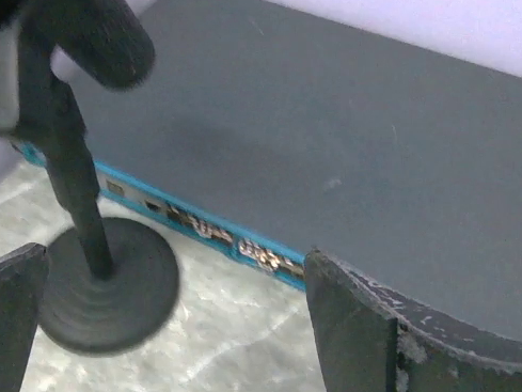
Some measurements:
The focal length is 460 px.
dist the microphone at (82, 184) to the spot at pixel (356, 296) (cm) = 17.3
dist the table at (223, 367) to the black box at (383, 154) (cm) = 21.1
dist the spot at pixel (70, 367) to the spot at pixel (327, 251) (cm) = 19.4
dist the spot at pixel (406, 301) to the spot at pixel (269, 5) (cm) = 47.1
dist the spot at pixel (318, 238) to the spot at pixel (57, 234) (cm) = 20.6
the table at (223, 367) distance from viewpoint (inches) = 12.3
